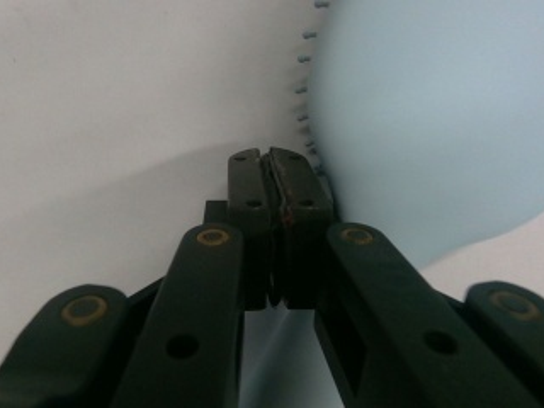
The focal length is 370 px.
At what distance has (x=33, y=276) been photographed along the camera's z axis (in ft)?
0.345

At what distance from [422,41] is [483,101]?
22 millimetres

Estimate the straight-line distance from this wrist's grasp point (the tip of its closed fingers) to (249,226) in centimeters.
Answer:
2.9

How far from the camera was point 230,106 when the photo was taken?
0.109 metres

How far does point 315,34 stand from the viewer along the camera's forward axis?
0.110m

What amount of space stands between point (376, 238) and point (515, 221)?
2.29 inches

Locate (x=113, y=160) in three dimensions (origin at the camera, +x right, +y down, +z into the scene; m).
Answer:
(-0.047, -0.013, 0.106)

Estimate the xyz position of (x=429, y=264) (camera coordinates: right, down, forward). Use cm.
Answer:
(4.5, 1.7, 11.0)

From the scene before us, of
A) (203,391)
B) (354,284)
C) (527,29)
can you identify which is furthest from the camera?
(527,29)

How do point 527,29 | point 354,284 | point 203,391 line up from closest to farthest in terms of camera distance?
point 203,391
point 354,284
point 527,29

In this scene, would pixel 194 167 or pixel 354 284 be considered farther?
pixel 194 167

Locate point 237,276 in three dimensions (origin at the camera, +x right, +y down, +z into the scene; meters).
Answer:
(-0.006, 0.013, 0.065)

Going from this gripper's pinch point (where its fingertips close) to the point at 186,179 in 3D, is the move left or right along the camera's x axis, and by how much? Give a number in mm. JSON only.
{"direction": "left", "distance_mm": 22}

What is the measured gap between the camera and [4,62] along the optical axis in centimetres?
10.0

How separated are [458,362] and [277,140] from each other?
0.249 ft

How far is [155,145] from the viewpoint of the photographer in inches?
4.21

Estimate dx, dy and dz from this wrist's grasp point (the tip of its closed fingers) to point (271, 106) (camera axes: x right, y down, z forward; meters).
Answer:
(0.003, -0.025, 0.003)

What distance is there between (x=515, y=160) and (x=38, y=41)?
137 mm

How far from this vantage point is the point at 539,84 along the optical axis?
0.318 feet

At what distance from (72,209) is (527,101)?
0.128m

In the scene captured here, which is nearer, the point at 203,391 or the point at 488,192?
the point at 203,391

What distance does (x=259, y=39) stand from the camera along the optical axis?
0.356 feet

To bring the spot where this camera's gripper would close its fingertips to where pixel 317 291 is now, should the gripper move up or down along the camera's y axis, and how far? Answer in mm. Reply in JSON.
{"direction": "down", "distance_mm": 25}

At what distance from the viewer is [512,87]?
0.317 ft

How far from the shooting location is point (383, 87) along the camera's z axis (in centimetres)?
9.4

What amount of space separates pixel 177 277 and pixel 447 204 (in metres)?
0.079
